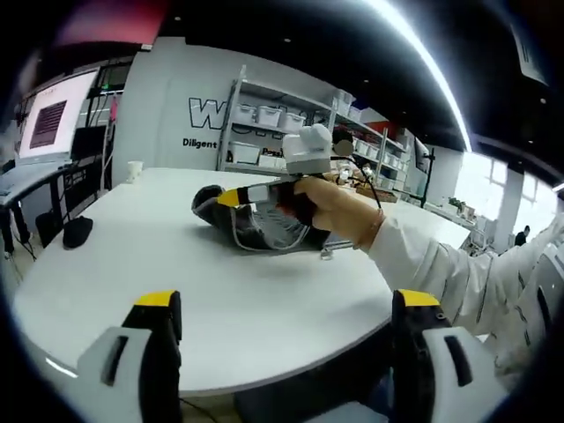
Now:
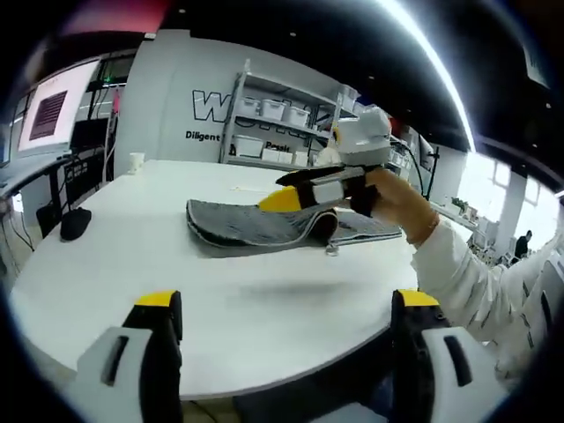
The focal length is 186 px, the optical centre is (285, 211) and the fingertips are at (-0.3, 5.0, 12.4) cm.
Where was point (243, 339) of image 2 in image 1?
[241, 337]
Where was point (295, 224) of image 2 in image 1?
[290, 229]
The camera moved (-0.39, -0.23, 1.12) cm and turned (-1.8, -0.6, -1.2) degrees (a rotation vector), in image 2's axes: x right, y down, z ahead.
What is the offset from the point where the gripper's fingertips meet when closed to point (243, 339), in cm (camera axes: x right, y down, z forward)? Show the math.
Same point in image 1: (241, 337)
Lens distortion: significant, but it mostly cancels in the depth
Corrected for the turn = (241, 337) rotated by (1.8, 0.6, 1.2) degrees = (241, 327)
Disparity in y = 327 − 339 = -12 px
Pixels from centre = 327 − 211 = 116 px
Depth = (focal length × move down − pixels from centre × move ahead) / disparity = (186 × (-0.23) − 116 × 1.12) / (-12) = (-42.78 − 129.92) / (-12) = -172.7 / (-12) = 14.4 cm
Right of the camera ≈ -4.0 cm
Down from the camera ≈ 12.2 cm
Offset = (right, down, depth) − fingertips = (-4.0, 12.2, 14.4) − (-0.3, 5.0, 12.4) = (-3.7, 7.2, 2.0) cm
Is that point where the fingertips would close? no
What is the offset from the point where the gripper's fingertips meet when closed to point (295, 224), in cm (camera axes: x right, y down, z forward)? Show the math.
Same point in image 1: (290, 229)
Lens distortion: small
Corrected for the turn = (290, 229) rotated by (1.8, 0.6, 1.2) degrees = (292, 223)
Disparity in x = 292 − 295 = -3 px, too small to triangulate
Estimated depth ≈ 38.7 cm
Right of the camera = (x − centre x) × depth / focal length = (295 − 285) × 38.7 / 186 = 2.1 cm
Down from the camera = (y − centre y) × depth / focal length = (224 − 211) × 38.7 / 186 = 2.7 cm
Offset = (right, down, depth) − fingertips = (2.1, 2.7, 38.7) − (-0.3, 5.0, 12.4) = (2.4, -2.3, 26.3) cm
Is that point where the fingertips would close? no
